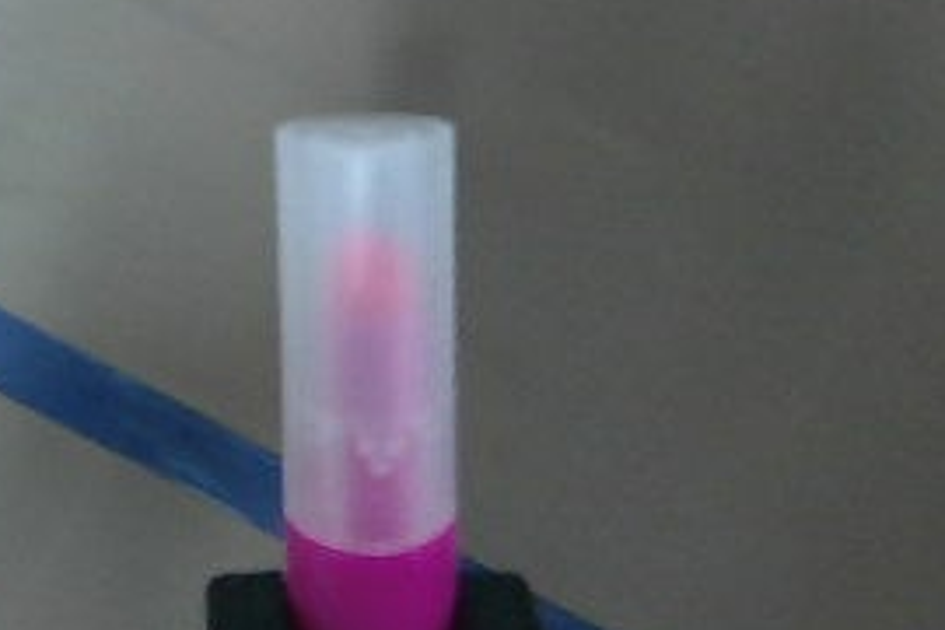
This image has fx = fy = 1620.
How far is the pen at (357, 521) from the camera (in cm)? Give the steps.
Actual size ~ 1.5 cm
Endpoints: (288, 522), (452, 520)
Size in the image = sqrt((452 - 288)**2 + (522 - 520)**2) = 164 px
Depth = focal length * actual size / size in the image = 1620 * 1.5 / 164 = 14.8 cm
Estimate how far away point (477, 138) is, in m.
0.22
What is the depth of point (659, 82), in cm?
22.0
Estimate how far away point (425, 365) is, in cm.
14.1
